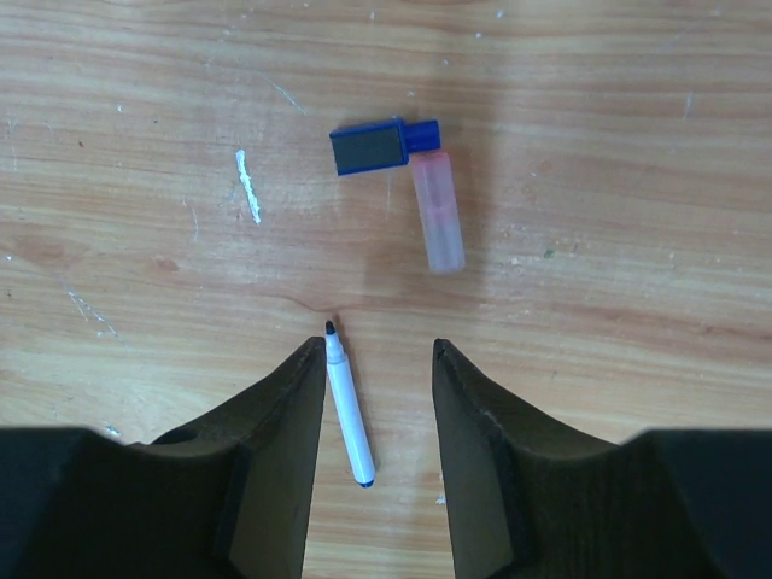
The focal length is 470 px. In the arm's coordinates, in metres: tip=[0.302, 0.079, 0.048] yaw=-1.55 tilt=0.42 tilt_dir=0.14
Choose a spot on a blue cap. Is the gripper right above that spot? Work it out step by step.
Blue cap: pixel (376, 145)
Going straight down, the gripper lands at: (370, 298)
Error right in the picture ≈ 0.003 m
Error up in the picture ≈ 0.060 m
Picture right, in the arm's axes = (cos(yaw), sin(yaw)) = (cos(-1.55), sin(-1.55)) = (0.021, -1.000)
Picture up, in the arm's axes = (-sin(yaw), cos(yaw)) = (1.000, 0.021)
Move = error right × picture right + error up × picture up = 0.003 × (0.021, -1.000) + 0.060 × (1.000, 0.021) = (0.060, -0.002) m
Target = tip + move = (0.302, 0.079) + (0.060, -0.002) = (0.362, 0.077) m
Length of the move = √(0.060² + (-0.002)²) = 0.060 m
Lined up (within 0.02 m)? 0.060 ≥ 0.02, so no
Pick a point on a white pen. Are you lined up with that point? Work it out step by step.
White pen: pixel (339, 370)
Going straight down, the gripper lands at: (370, 298)
Error right in the picture ≈ -0.013 m
Error up in the picture ≈ -0.029 m
Picture right, in the arm's axes = (cos(yaw), sin(yaw)) = (cos(-1.55), sin(-1.55)) = (0.021, -1.000)
Picture up, in the arm's axes = (-sin(yaw), cos(yaw)) = (1.000, 0.021)
Move = error right × picture right + error up × picture up = -0.013 × (0.021, -1.000) + (-0.029) × (1.000, 0.021) = (-0.029, 0.012) m
Target = tip + move = (0.302, 0.079) + (-0.029, 0.012) = (0.273, 0.091) m
Length of the move = √((-0.029)² + 0.012²) = 0.031 m
Lined up (within 0.02 m)? 0.031 ≥ 0.02, so no
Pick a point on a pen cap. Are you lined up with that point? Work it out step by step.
Pen cap: pixel (432, 175)
Going straight down, the gripper lands at: (370, 298)
Error right in the picture ≈ 0.021 m
Error up in the picture ≈ 0.050 m
Picture right, in the arm's axes = (cos(yaw), sin(yaw)) = (cos(-1.55), sin(-1.55)) = (0.021, -1.000)
Picture up, in the arm's axes = (-sin(yaw), cos(yaw)) = (1.000, 0.021)
Move = error right × picture right + error up × picture up = 0.021 × (0.021, -1.000) + 0.050 × (1.000, 0.021) = (0.050, -0.020) m
Target = tip + move = (0.302, 0.079) + (0.050, -0.020) = (0.352, 0.059) m
Length of the move = √(0.050² + (-0.020)²) = 0.054 m
Lined up (within 0.02 m)? 0.054 ≥ 0.02, so no
